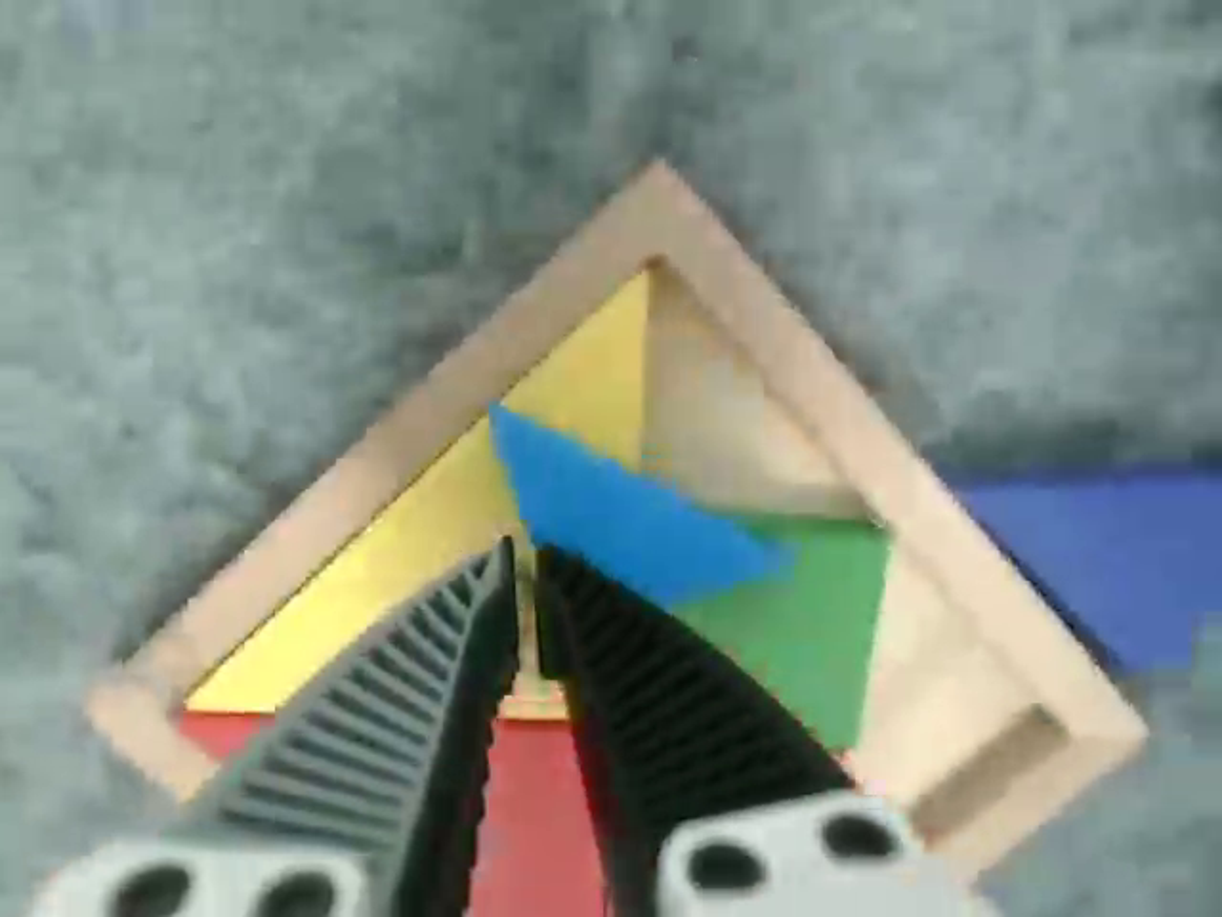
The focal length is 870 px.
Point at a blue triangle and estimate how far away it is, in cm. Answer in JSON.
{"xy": [583, 505], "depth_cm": 11.5}
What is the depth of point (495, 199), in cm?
11.5
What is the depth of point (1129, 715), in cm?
12.3
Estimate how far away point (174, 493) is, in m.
0.127
